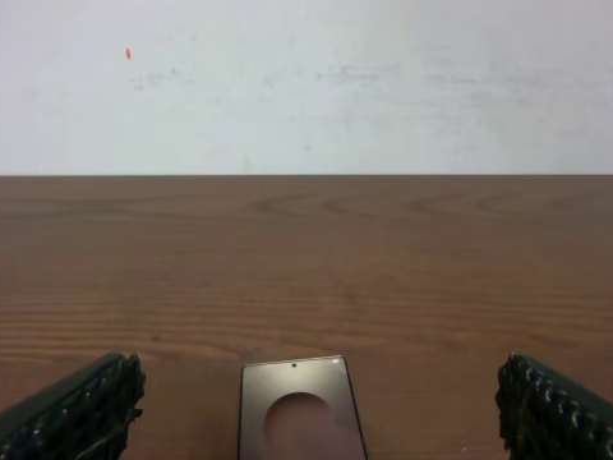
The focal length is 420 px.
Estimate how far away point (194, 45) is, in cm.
52.3
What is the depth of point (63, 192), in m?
0.55
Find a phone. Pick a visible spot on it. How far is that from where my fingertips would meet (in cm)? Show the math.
Where the fingertips would meet: pixel (317, 377), depth ~ 9.5 cm
Phone: pixel (299, 423), depth ~ 26.3 cm
Ahead = object depth - fingertip depth = 26.3 - 9.5 = 16.8 cm
Right of the fingertips ~ -1.3 cm
Down from the fingertips ~ 8.9 cm
Straight-line distance = sqrt(ahead**2 + right**2 + down**2) = sqrt(16.8**2 + (-1.3)**2 + 8.9**2) = 19.1 cm
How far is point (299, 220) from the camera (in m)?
0.50
